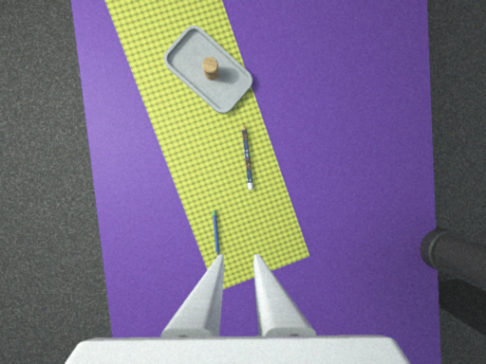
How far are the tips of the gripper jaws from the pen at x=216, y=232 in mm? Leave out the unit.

290

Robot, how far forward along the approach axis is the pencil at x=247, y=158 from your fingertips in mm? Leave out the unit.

292

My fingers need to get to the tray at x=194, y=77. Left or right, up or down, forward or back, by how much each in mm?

left: 86, up: 146 and forward: 338

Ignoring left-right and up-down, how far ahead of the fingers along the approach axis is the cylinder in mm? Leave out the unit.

308

